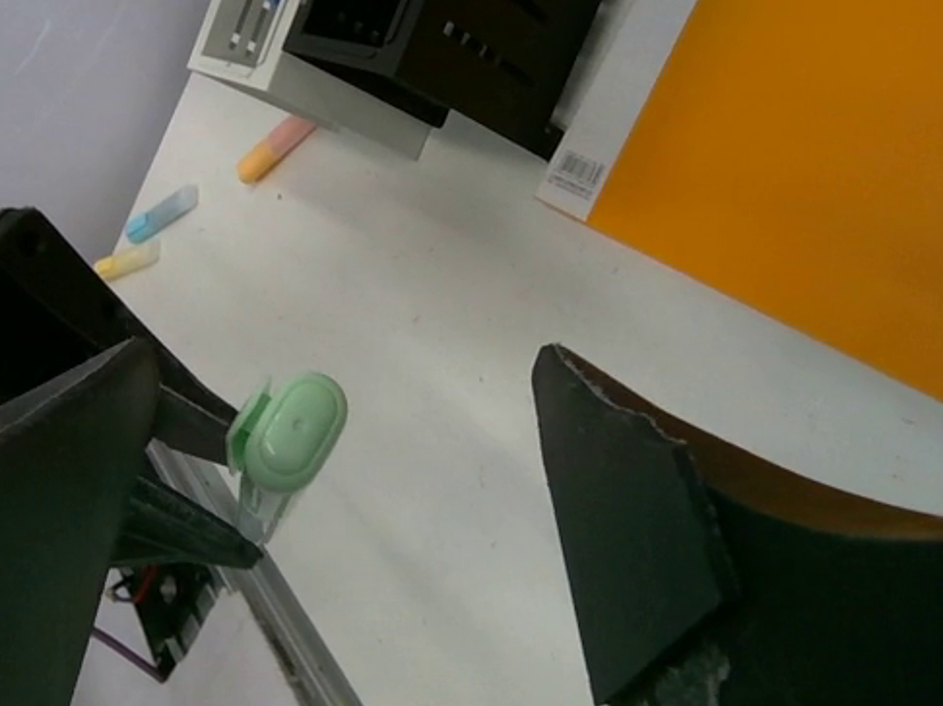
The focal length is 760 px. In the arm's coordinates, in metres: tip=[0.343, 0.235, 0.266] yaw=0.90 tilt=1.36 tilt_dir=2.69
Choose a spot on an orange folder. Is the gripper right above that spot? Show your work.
Orange folder: at (806, 167)
Where the gripper would land: (787, 474)
Gap right in the picture ≈ 0.034 m
Gap up in the picture ≈ 0.126 m
Picture right, in the arm's axes = (cos(yaw), sin(yaw)) = (cos(0.90), sin(0.90)) = (0.622, 0.783)
Picture up, in the arm's axes = (-sin(yaw), cos(yaw)) = (-0.783, 0.622)
Move = gap right × picture right + gap up × picture up = 0.034 × (0.622, 0.783) + 0.126 × (-0.783, 0.622) = (-0.078, 0.105) m
Goal = tip + move = (0.343, 0.235) + (-0.078, 0.105) = (0.265, 0.340) m
Distance to move = √((-0.078)² + 0.105²) = 0.131 m
Lined up (within 0.02 m)? 0.131 ≥ 0.02, so no
